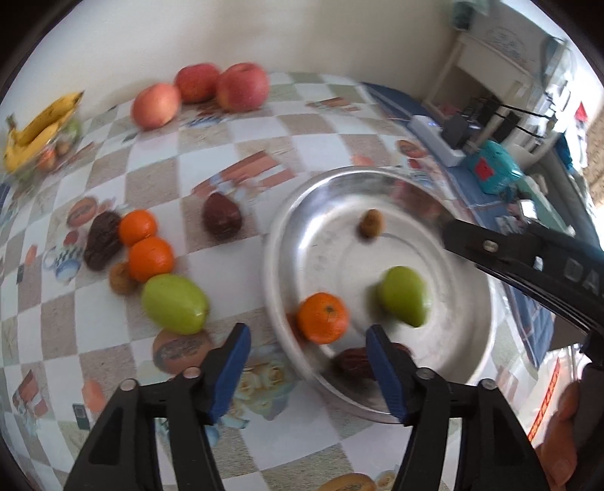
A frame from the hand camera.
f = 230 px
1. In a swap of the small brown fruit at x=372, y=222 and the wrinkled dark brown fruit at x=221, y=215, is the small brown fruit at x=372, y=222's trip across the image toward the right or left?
Left
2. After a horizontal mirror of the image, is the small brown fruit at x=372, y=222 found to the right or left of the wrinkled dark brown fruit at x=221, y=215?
Left
